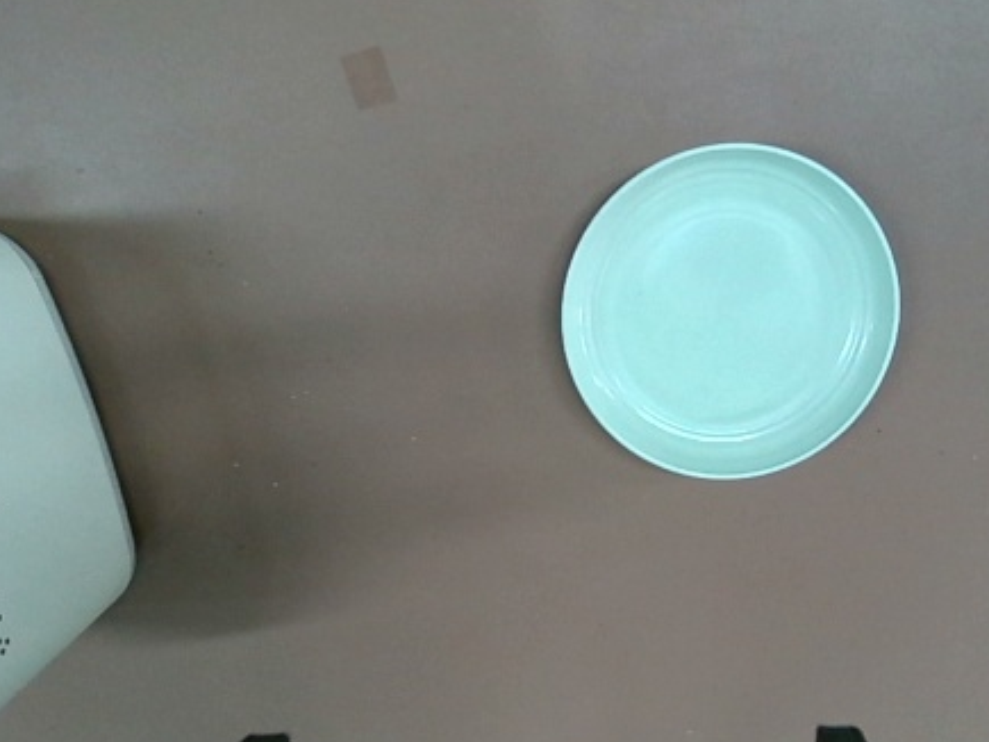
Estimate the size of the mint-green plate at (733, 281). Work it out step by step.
True size ≈ 20.0 cm
Edge pixels: (562, 310), (899, 310)
Size in pixels = 899 - 562 = 337 px
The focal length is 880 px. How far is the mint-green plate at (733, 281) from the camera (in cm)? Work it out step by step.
Depth = focal length · true size / size in pixels = 880 · 20.0 / 337 = 52.2 cm
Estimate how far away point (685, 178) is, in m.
0.50
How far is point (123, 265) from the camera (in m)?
0.52
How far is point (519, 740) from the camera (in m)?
0.62
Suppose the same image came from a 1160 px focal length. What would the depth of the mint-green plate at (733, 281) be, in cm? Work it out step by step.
Depth = focal length · true size / size in pixels = 1160 · 20.0 / 337 = 68.8 cm
